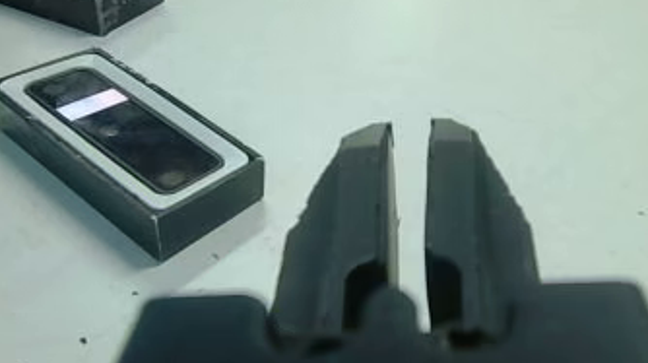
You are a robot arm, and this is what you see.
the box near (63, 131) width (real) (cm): 5.3
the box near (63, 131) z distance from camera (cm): 21.3
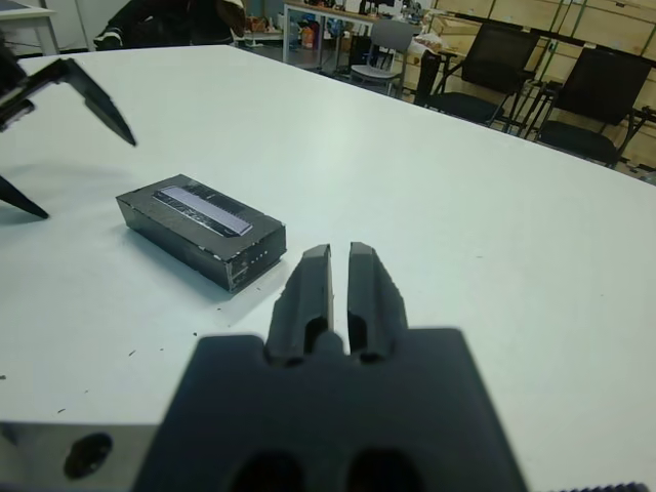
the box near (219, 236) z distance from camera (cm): 20.0
